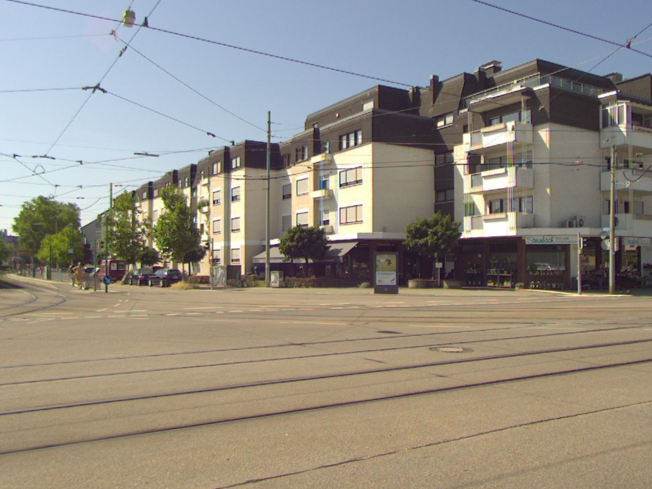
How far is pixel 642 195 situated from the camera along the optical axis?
141ft

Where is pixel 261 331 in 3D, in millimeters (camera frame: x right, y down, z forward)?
(-1403, 1810, 12156)

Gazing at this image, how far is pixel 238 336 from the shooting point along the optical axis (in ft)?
37.1

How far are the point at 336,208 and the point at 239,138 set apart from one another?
12.9 m

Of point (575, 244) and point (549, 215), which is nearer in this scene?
point (575, 244)

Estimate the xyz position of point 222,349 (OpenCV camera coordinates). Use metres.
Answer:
(-1.80, 1.74, 9.74)

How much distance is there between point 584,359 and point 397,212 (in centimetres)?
3407

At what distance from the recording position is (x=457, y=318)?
15.6m

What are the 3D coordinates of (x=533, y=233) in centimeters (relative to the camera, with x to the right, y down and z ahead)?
(1273, -66, 3635)

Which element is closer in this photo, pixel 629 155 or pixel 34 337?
pixel 34 337

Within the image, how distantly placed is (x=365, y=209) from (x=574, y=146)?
14.2 meters

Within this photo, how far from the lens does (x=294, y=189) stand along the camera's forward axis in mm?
49503

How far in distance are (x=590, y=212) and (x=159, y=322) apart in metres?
33.6

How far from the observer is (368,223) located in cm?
4163

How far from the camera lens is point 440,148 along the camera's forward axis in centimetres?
4441

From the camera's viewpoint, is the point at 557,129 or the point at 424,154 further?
the point at 424,154

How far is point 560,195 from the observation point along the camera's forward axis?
123ft

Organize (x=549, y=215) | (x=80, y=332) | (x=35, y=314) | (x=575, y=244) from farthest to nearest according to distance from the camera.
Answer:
(x=549, y=215), (x=575, y=244), (x=35, y=314), (x=80, y=332)

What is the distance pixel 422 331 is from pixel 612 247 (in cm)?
3334

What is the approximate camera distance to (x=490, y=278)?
3971 cm

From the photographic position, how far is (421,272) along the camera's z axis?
4419cm

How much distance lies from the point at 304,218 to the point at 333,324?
34.2m

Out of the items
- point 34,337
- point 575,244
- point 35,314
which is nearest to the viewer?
point 34,337
